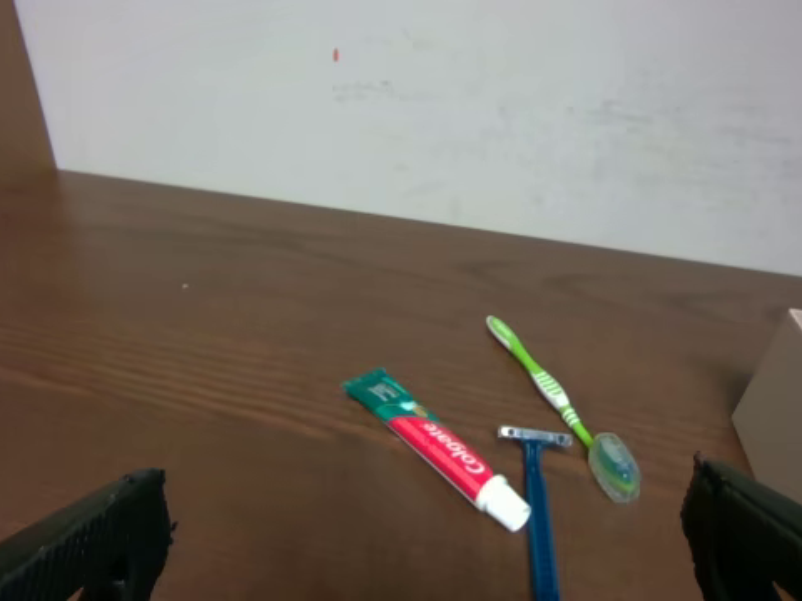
sideways offset the toothpaste located at (x=438, y=451) vs gripper
Answer: right: 12 mm
right of the claw: the razor located at (x=535, y=499)?
Options: Yes | No
Answer: Yes
In which direction and by how much should the end effector translate sideways to align with the green toothbrush located at (x=548, y=388)?
Options: right: 89 mm | left: 89 mm
Answer: right: 89 mm
Check the wrist cam and decide if the hand goes up or down to aim at the razor located at (x=535, y=499).
Options: down | up
Answer: down
